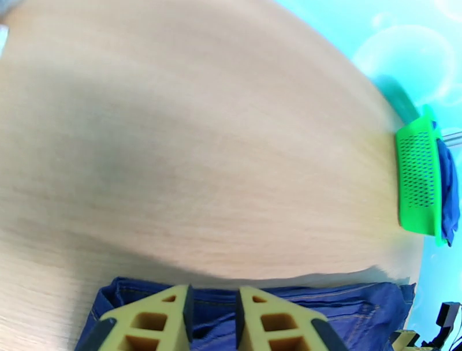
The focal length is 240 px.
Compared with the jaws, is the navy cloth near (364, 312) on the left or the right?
Right.
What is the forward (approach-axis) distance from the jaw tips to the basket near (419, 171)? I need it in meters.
0.215 meters.
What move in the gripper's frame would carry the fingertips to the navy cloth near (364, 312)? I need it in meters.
Right by 0.166 meters, then down by 0.143 meters, then forward by 0.048 meters.
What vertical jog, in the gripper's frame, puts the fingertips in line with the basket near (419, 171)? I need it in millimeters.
Down by 45 millimeters.
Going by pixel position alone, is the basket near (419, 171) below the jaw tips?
No.
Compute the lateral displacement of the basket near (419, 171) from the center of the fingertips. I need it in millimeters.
Right by 353 millimeters.
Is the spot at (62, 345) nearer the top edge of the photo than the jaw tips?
No.
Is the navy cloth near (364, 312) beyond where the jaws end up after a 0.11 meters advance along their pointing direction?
No.
